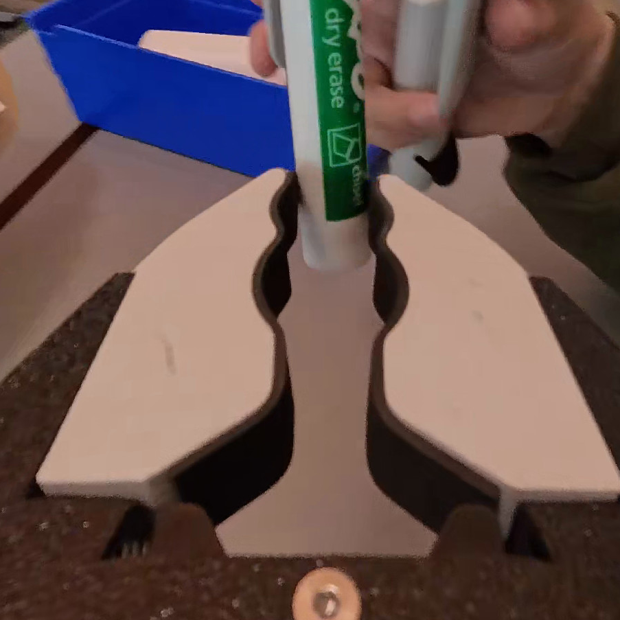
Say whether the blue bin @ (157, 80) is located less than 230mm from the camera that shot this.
No.
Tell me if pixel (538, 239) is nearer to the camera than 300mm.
No.
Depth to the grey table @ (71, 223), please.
423mm.
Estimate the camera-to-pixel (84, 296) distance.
381mm.
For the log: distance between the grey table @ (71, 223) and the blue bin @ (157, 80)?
127mm.
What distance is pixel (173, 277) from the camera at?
94mm.
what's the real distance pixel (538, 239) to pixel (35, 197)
399mm.
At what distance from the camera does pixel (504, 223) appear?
431mm.
